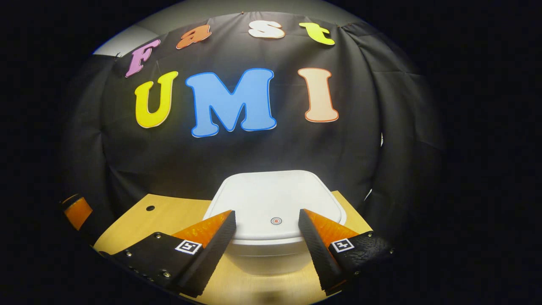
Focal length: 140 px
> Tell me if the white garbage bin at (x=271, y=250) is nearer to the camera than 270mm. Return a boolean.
True
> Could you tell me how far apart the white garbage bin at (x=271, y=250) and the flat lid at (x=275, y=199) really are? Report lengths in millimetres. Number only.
96
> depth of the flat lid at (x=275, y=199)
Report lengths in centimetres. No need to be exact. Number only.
21
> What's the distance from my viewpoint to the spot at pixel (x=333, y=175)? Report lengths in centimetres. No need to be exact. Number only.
59
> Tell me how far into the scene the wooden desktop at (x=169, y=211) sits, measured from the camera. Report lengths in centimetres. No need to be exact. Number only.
45
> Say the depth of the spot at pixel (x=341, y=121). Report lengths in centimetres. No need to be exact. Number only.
51
